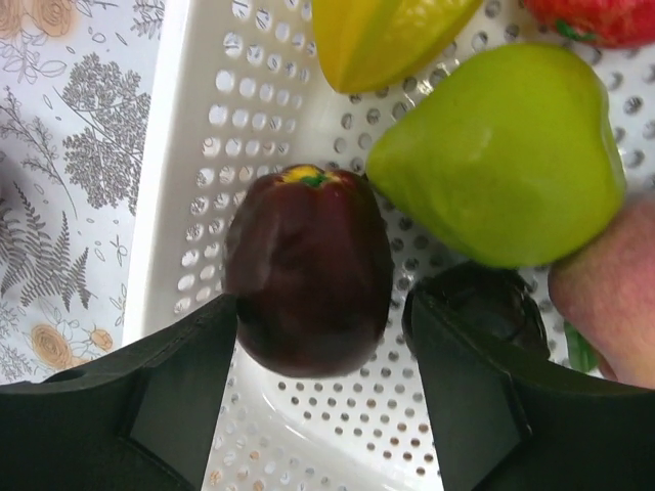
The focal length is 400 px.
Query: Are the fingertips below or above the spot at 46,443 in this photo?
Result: above
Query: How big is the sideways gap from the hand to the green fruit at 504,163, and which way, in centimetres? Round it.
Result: right 5 cm
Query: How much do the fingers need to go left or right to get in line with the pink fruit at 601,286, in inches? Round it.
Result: right 3 in
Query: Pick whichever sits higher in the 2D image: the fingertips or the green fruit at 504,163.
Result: the green fruit at 504,163
